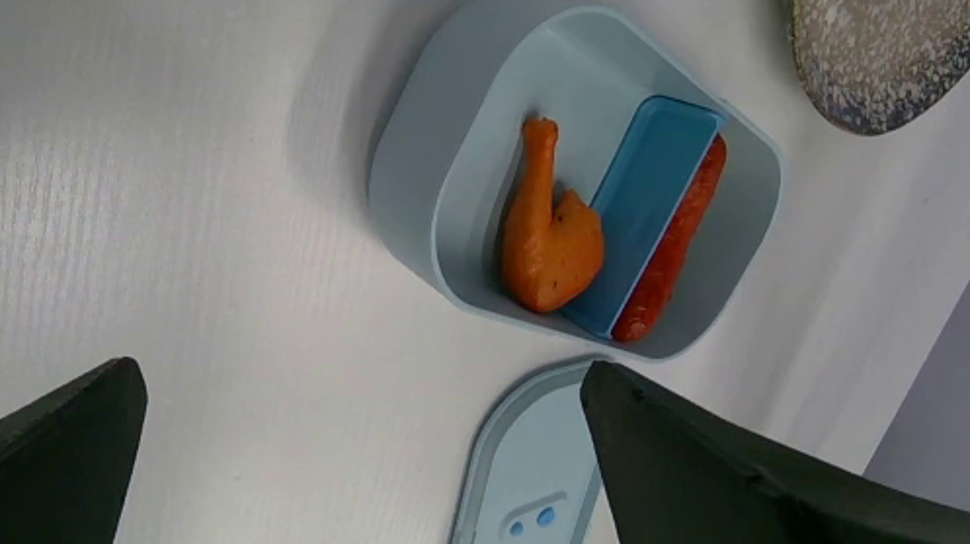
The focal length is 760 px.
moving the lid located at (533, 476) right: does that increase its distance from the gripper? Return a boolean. True
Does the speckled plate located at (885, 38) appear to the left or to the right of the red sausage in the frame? right
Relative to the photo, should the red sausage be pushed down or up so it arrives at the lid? down
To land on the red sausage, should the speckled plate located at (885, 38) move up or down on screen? down
